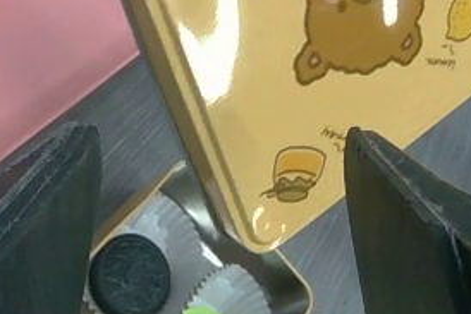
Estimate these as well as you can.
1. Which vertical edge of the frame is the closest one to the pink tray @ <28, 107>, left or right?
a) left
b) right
a) left
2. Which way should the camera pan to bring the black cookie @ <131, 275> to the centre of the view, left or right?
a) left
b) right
a) left
